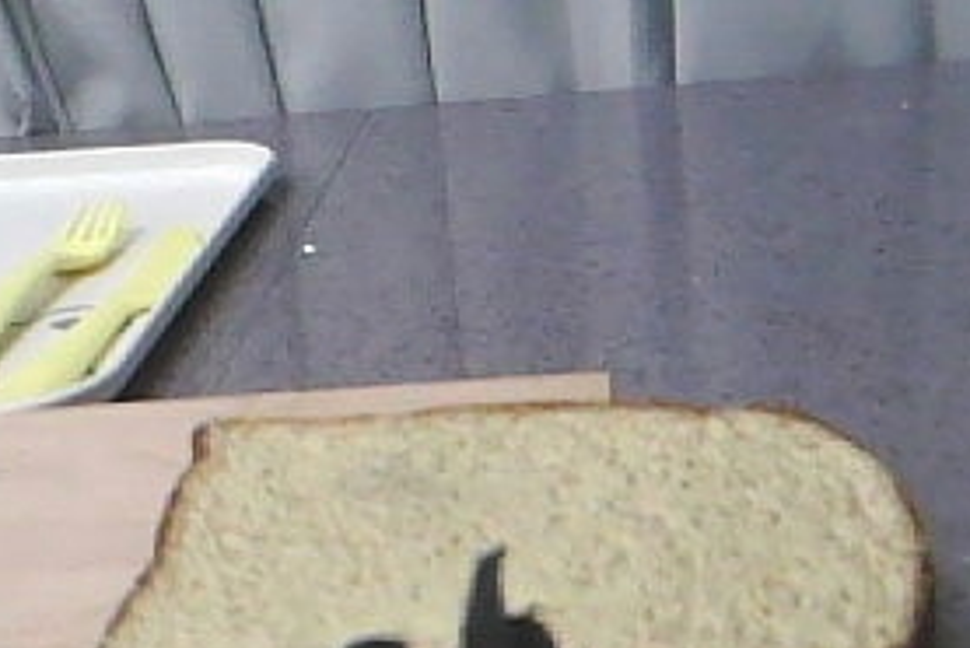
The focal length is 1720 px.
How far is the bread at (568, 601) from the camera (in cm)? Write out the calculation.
Actual size ≈ 13.9 cm
Edge pixels: (111, 630), (929, 579)
Apparent size = sqrt((929 - 111)^2 + (630 - 579)^2) = 820 px
Depth = focal length * actual size / apparent size = 1720 * 13.9 / 820 = 29.2 cm
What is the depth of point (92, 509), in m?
0.384
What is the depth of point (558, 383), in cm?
42.1
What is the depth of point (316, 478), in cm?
34.6
